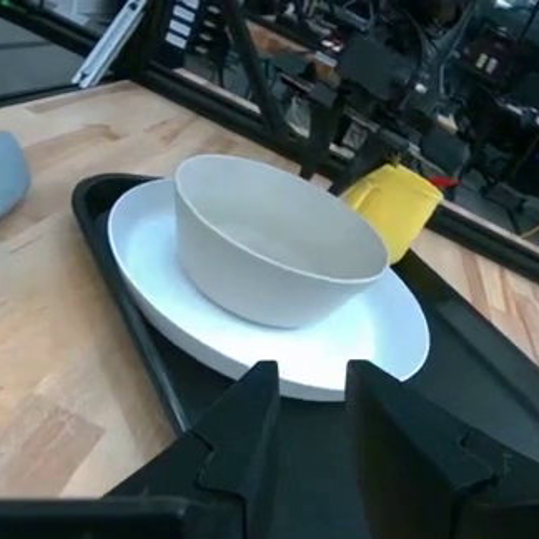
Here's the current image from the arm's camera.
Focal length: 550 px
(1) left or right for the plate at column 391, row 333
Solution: right
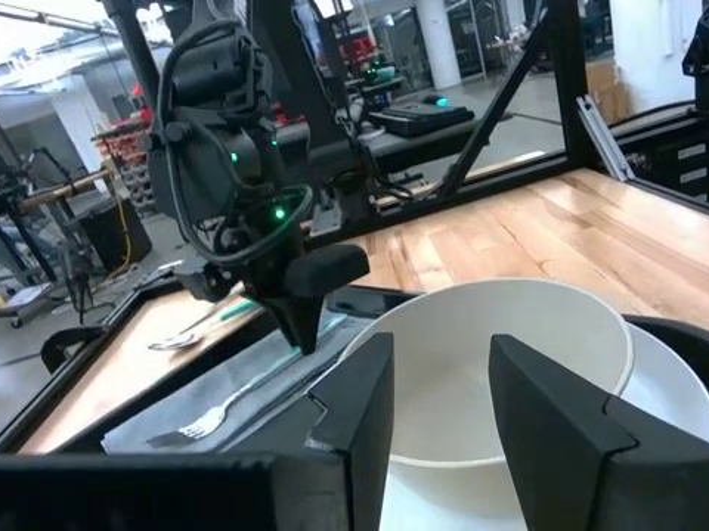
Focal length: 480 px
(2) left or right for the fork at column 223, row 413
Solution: left
